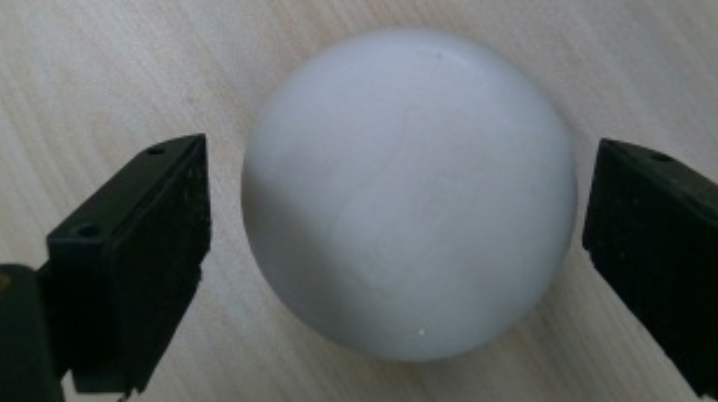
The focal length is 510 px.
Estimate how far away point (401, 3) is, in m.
0.125
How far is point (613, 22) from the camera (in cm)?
12.2
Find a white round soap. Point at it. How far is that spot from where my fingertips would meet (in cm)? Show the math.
Where the fingertips would meet: pixel (387, 165), depth ≈ 11.2 cm
White round soap: pixel (408, 178), depth ≈ 9.3 cm
Ahead = object depth - fingertip depth = 9.3 - 11.2 = -1.9 cm
Right of the fingertips ≈ 0.2 cm
Down from the fingertips ≈ 0.1 cm
Straight-line distance = sqrt(ahead^2 + right^2 + down^2) = sqrt((-1.9)^2 + 0.2^2 + 0.1^2) = 1.9 cm
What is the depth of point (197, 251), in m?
0.089
